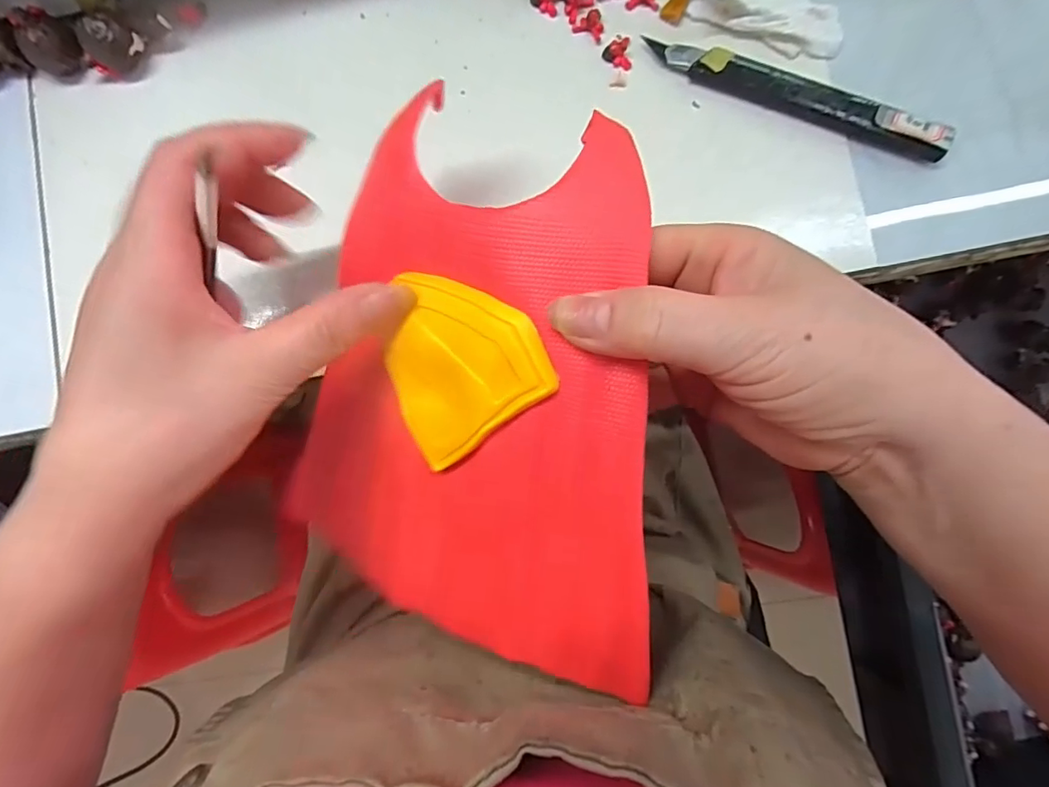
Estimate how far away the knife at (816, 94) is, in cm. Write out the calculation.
Opposite edges: (641, 37), (952, 144)
Actual size across the line of sight ≈ 15.4 cm
Size in pixels = √((952 − 641)² + (144 − 37)²) = 329 px
Focal length ≈ 530 px
Depth = focal length × actual size / size in pixels = 530 × 15.4 / 329 = 24.8 cm
